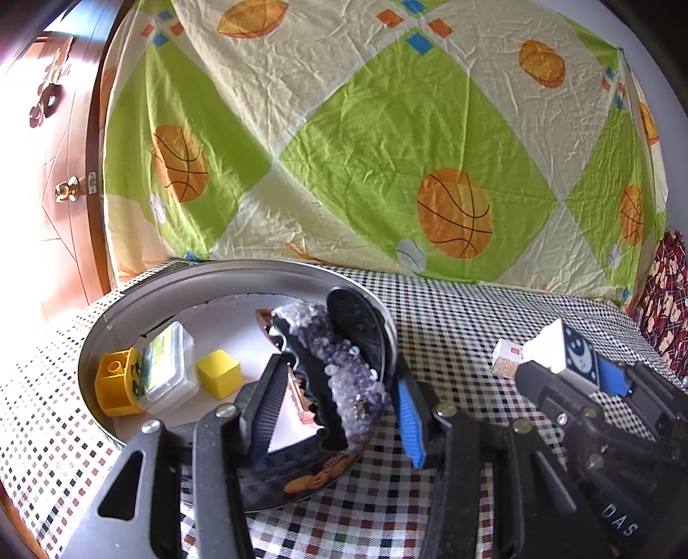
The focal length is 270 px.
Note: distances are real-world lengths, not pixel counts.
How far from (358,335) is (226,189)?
42.8cm

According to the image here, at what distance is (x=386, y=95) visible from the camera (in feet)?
1.049

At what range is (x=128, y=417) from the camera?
14.3cm

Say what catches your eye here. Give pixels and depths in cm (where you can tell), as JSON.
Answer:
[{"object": "round metal tin", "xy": [224, 275], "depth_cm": 30.5}, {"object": "yellow cube", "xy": [217, 372], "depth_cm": 18.4}, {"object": "clear case", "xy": [168, 366]}, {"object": "yellow brick", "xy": [114, 382]}, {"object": "dark amethyst geode", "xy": [335, 366], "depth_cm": 9.9}, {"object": "wooden door", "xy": [52, 151]}]

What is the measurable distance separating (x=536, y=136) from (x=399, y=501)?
56.1cm

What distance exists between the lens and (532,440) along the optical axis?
0.175 ft

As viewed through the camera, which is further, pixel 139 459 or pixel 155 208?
pixel 155 208

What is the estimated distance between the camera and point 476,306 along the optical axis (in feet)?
1.267

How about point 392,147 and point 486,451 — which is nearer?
point 486,451

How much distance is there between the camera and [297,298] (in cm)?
32.3

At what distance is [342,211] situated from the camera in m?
0.432

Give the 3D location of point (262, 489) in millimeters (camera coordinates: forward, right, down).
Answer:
(102, -38, 100)

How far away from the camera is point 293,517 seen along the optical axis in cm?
11.4

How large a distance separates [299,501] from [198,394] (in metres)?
0.121

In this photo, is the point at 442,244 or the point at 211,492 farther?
the point at 442,244

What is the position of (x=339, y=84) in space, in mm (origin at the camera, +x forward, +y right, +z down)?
(318, 5, -328)

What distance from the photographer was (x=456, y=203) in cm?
39.1

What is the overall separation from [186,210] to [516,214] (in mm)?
609
